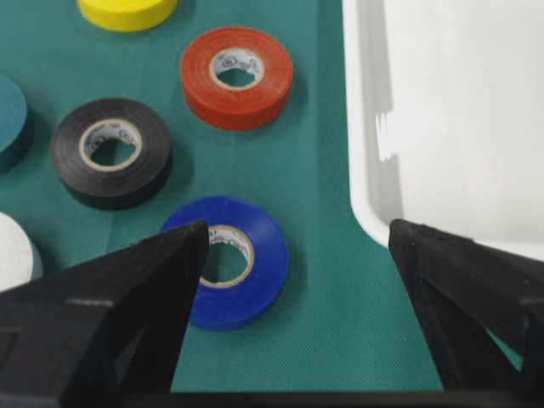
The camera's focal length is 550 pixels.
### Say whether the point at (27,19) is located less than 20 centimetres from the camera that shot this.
no

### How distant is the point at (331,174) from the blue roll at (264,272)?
8.8 centimetres

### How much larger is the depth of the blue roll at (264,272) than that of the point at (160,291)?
19.1 centimetres

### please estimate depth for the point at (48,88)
36.7 centimetres

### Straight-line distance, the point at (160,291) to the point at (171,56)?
30.6 centimetres

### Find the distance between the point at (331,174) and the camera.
35.4 centimetres

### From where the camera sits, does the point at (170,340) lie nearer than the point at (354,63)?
yes

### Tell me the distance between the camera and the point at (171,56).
38.7 centimetres

